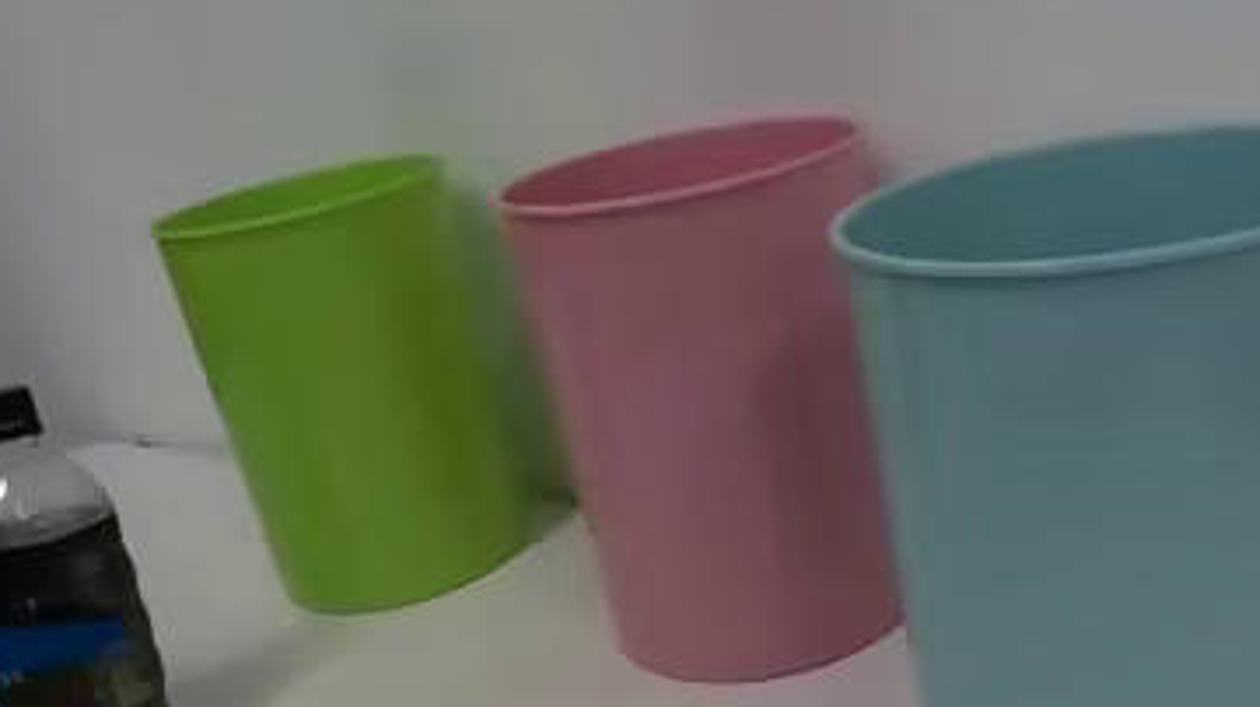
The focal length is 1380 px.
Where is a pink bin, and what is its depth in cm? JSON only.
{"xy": [712, 400], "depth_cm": 53.3}
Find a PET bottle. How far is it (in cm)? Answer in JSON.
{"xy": [47, 610], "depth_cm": 58.4}
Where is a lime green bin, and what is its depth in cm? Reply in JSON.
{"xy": [348, 379], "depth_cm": 68.2}
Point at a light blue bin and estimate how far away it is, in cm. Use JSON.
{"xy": [1146, 509], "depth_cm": 34.9}
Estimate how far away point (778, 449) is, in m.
0.549
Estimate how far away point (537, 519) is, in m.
0.824
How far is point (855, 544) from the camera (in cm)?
58.5
